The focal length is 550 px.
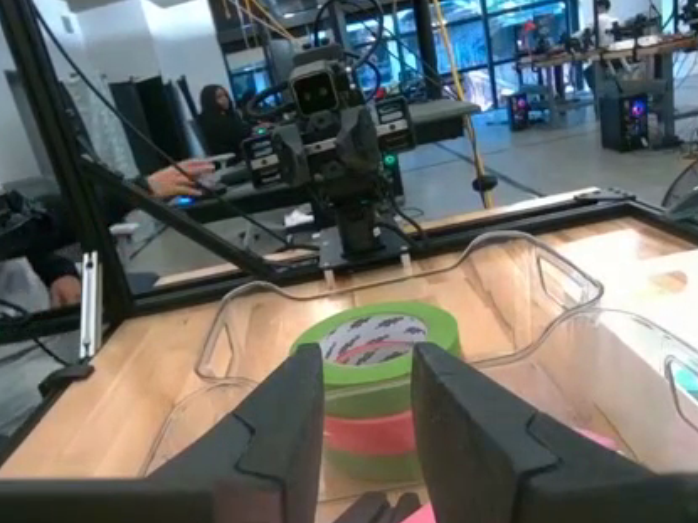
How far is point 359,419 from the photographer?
34.5cm

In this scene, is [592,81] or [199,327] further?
[592,81]

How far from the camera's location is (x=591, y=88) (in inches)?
185.27

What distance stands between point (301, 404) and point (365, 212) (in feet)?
2.271

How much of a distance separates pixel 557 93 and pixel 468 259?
484.3 centimetres

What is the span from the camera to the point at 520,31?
4.870 meters

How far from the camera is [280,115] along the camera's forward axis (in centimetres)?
62.2

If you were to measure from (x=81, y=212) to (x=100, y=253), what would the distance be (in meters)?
0.062

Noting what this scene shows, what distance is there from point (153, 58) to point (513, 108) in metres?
3.168

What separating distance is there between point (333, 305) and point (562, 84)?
497.4cm

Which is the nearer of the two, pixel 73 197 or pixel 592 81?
pixel 73 197

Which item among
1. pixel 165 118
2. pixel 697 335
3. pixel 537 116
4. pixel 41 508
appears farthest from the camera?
pixel 537 116

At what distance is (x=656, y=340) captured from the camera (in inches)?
10.96

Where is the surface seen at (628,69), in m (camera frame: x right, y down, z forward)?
(2.116, -1.457, 4.284)

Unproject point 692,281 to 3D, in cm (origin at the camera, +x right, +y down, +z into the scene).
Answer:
(25.6, 1.5, 42.1)

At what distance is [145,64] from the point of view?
4.332 m

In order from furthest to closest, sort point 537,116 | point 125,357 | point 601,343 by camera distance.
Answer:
point 537,116
point 125,357
point 601,343

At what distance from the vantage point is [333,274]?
2.501ft

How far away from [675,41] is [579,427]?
4.457 meters

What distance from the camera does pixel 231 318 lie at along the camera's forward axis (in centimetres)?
69.7

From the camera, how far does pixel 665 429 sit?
0.923 ft

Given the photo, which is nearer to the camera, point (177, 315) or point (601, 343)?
point (601, 343)

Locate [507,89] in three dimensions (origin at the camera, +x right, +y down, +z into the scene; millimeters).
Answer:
(1415, -1544, 5028)
